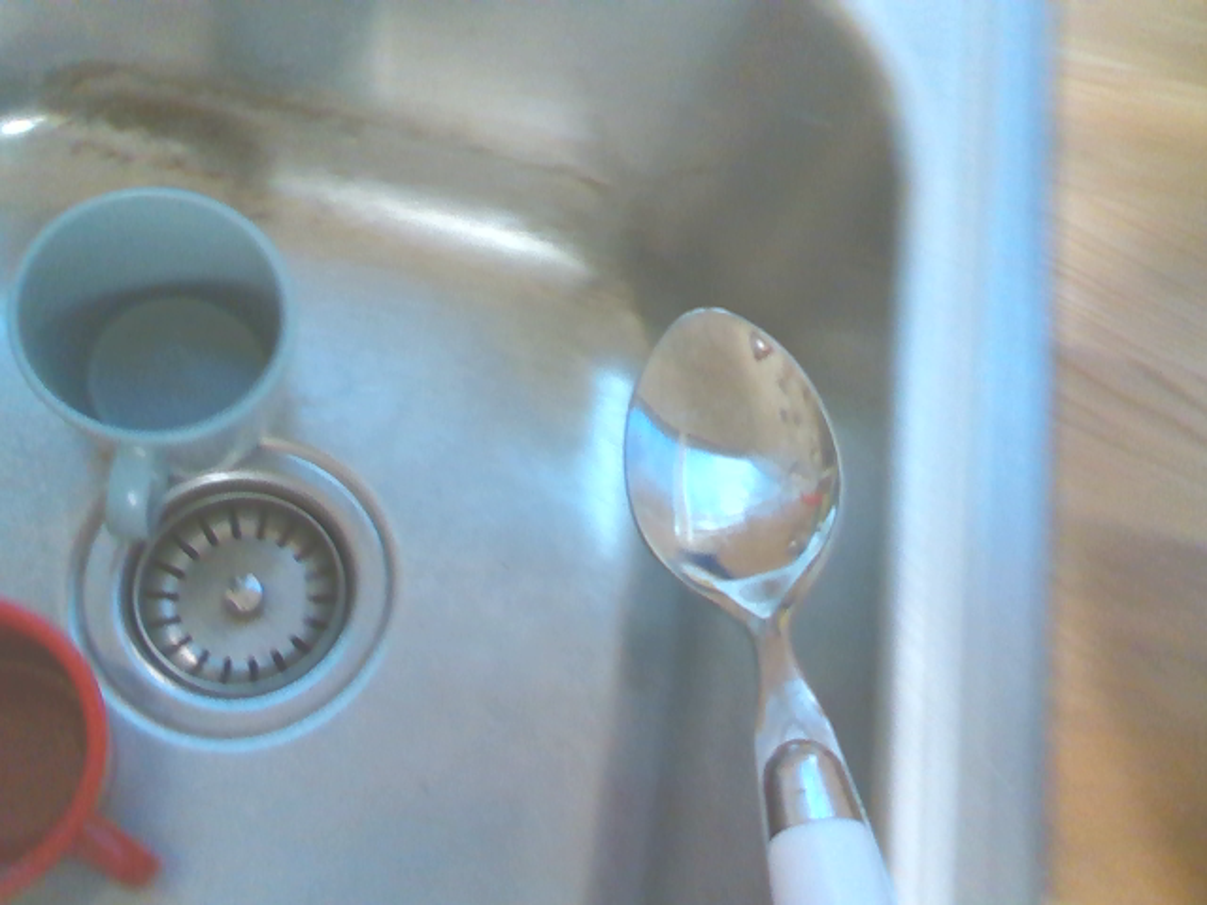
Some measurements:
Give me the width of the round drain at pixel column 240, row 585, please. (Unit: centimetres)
8.0
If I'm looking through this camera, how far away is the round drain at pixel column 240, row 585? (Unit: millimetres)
458
